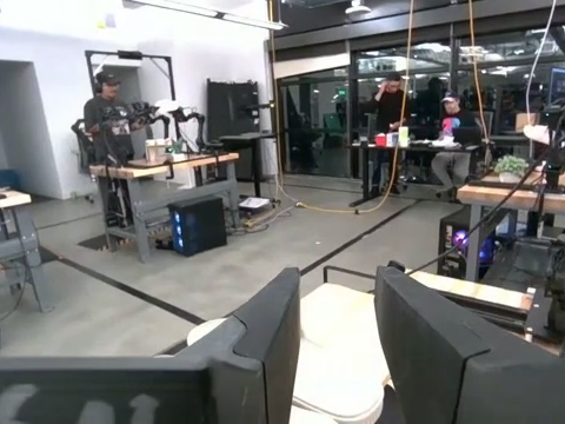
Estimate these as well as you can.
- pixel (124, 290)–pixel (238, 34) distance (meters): 3.93
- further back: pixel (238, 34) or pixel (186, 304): pixel (238, 34)
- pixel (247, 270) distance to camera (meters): 3.21
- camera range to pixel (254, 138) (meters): 4.69
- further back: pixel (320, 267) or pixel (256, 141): pixel (256, 141)
